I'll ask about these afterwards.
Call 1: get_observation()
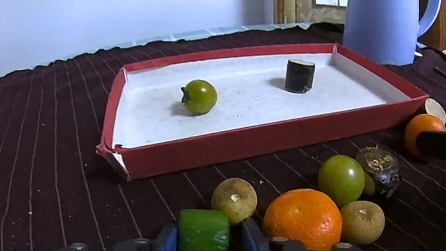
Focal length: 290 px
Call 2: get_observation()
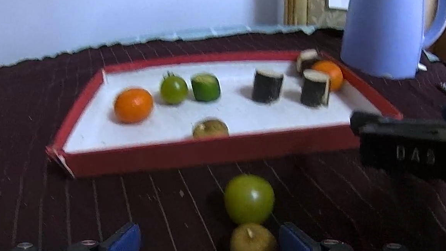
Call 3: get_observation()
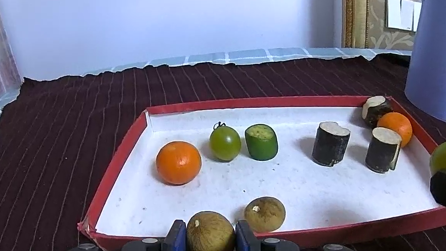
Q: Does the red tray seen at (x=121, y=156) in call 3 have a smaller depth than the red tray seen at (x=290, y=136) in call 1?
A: No.
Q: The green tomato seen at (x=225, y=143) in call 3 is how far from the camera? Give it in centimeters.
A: 28.1 cm.
